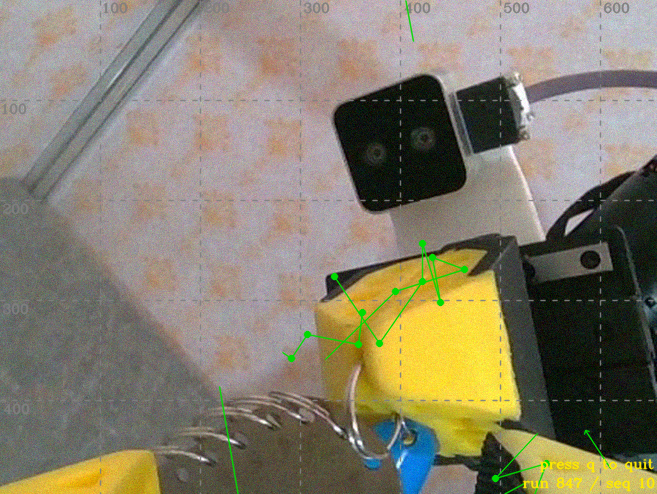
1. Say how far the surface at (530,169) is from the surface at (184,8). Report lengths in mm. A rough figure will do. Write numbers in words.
four hundred thirty-five millimetres
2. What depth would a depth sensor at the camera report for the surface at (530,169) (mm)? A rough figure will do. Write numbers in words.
six hundred fifty-five millimetres
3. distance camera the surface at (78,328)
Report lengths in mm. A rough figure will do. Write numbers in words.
six hundred fifty-four millimetres
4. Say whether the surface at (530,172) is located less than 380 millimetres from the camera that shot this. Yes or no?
no
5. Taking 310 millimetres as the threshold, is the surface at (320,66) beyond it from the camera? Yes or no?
yes
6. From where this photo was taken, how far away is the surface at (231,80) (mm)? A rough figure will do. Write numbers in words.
seven hundred seventeen millimetres
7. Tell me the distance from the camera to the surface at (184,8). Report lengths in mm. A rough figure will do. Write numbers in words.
six hundred ninety-two millimetres
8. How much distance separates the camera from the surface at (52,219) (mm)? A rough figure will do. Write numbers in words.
seven hundred fifty-two millimetres
